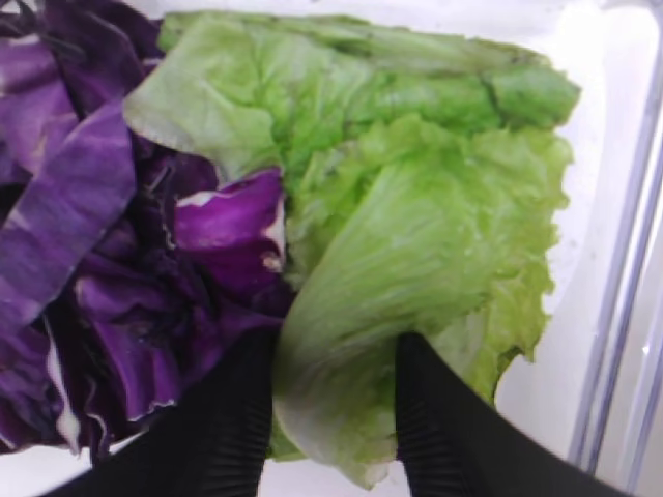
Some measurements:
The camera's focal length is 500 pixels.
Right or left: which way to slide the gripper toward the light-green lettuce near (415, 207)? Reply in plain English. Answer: Relative to the end effector, the light-green lettuce near (415, 207) falls on the right.
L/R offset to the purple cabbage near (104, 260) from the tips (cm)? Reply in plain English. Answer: The arm's lateral step to align the jaws with the purple cabbage near (104, 260) is 5.8cm to the left.
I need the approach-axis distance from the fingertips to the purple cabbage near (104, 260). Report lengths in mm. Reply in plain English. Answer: Looking down the gripper's axis, the fingertips are behind the purple cabbage near (104, 260) by 18mm.
